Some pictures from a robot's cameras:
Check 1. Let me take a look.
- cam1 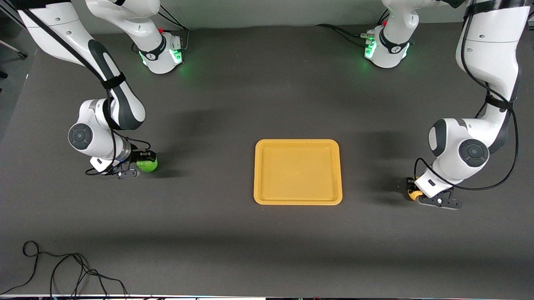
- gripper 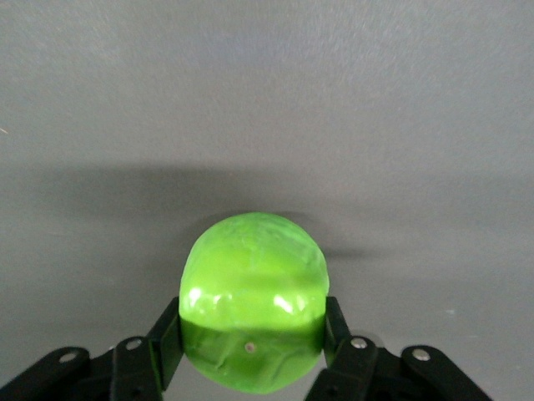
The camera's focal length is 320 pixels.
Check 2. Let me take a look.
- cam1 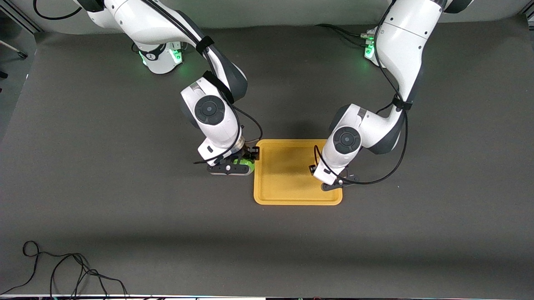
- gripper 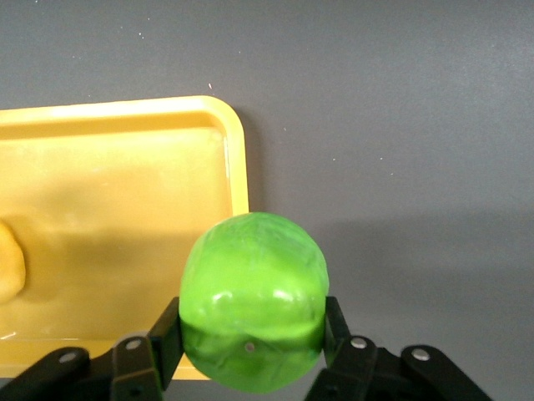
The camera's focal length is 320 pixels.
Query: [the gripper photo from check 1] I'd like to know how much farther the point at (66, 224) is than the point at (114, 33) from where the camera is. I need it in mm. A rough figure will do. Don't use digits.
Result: Twenty-seven millimetres.
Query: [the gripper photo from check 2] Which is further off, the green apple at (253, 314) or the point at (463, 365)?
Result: The point at (463, 365).
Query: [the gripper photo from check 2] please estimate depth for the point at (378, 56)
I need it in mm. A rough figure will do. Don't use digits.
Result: Two hundred eighty-six millimetres.
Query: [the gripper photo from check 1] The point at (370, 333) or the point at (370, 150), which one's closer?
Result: The point at (370, 150).
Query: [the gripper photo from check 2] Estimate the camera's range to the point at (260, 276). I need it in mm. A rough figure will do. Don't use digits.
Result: One hundred thirty-six millimetres.
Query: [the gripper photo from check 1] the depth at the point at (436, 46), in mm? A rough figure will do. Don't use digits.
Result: One hundred fifty-nine millimetres.
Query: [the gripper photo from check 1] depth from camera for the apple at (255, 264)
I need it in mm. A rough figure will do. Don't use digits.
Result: One hundred twenty-nine millimetres.
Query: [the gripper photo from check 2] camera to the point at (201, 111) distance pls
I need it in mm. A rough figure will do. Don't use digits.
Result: Two hundred eighty-two millimetres.
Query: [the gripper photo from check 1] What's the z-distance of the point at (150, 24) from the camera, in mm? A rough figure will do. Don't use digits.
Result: One hundred fifty-seven millimetres.
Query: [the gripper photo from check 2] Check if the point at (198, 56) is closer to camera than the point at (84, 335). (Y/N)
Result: Y.
